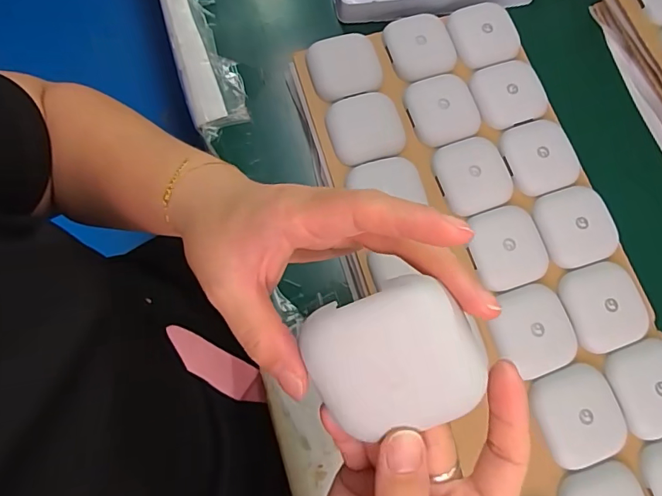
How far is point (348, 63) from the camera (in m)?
0.417
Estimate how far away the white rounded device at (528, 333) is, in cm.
36.1
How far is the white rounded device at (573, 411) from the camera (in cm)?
34.5
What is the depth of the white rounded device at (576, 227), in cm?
39.1
